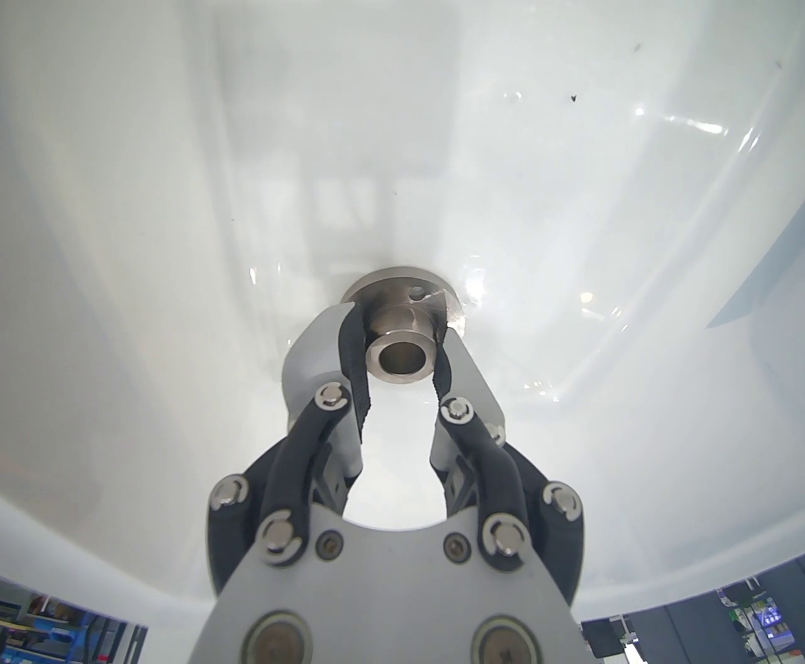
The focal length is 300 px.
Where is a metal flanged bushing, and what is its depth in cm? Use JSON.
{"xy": [409, 307], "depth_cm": 11.3}
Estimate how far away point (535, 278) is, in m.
0.120
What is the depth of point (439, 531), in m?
0.060
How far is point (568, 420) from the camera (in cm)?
18.5
